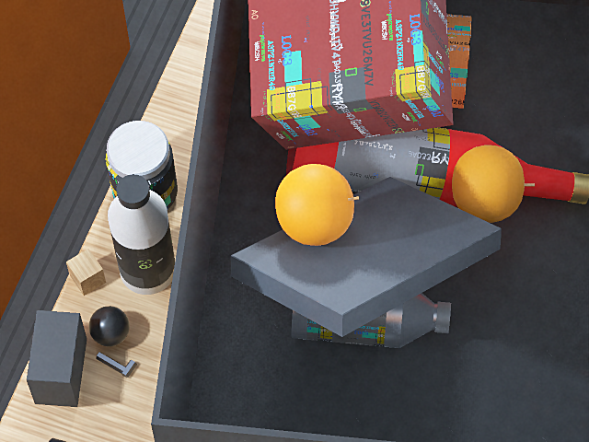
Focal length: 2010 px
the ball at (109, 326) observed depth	1.95 m.
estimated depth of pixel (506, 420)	1.94 m.
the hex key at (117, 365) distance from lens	1.96 m.
